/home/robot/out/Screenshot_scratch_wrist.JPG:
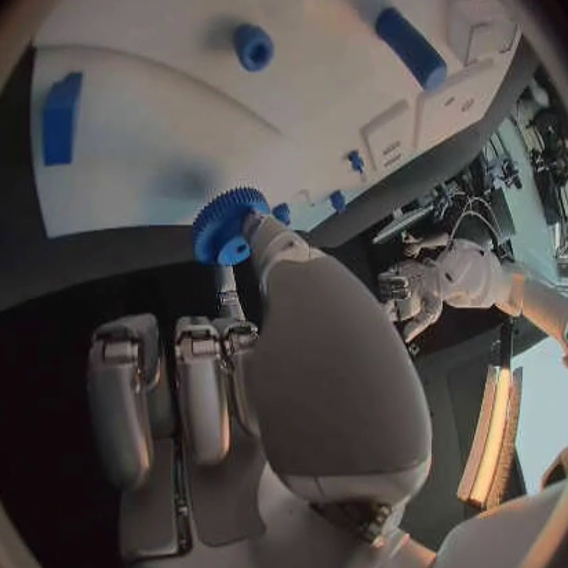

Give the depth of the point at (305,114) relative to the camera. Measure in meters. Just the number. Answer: 0.107
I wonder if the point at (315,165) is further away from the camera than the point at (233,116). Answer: yes
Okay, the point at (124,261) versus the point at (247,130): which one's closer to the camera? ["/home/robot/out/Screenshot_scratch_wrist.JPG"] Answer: point at (247,130)
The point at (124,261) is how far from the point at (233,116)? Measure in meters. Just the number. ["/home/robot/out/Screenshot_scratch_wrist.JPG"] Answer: 0.166
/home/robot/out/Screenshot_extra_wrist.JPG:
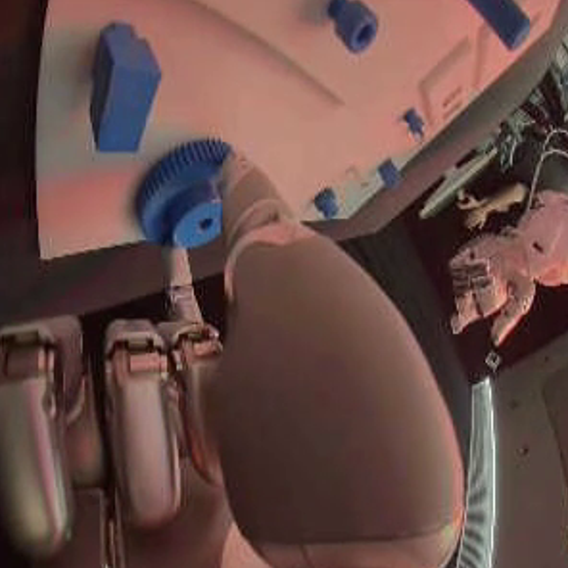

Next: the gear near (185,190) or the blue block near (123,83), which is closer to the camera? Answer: blue block
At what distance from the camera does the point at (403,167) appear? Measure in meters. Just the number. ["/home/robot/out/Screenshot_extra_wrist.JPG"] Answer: 0.342
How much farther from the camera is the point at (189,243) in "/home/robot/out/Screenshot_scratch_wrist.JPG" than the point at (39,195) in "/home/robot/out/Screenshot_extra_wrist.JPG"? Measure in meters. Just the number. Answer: 0.138
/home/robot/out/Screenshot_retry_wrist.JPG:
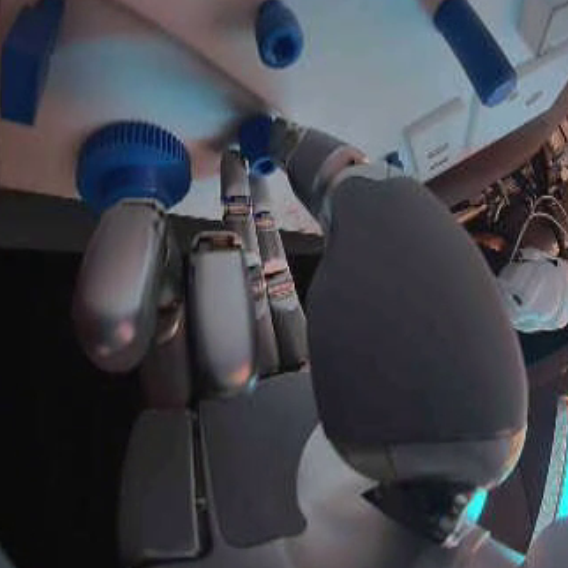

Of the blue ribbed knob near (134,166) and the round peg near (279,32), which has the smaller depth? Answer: round peg
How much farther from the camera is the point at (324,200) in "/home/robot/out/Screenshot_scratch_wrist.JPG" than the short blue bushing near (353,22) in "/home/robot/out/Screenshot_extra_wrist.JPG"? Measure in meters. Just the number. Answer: 0.206
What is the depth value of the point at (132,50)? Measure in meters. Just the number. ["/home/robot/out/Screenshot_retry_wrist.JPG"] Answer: 0.057
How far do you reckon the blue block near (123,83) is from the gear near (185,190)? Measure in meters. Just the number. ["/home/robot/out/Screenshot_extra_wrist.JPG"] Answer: 0.067
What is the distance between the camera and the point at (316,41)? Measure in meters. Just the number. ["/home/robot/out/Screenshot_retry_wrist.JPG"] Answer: 0.066
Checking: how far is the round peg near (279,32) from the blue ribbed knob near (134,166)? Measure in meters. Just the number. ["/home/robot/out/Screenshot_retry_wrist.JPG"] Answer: 0.081
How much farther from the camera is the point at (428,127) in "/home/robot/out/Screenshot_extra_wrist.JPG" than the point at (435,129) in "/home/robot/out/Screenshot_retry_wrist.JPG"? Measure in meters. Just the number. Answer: 0.113
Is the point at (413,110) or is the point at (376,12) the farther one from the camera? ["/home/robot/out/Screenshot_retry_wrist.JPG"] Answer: point at (413,110)
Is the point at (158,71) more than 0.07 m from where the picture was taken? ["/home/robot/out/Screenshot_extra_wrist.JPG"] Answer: no
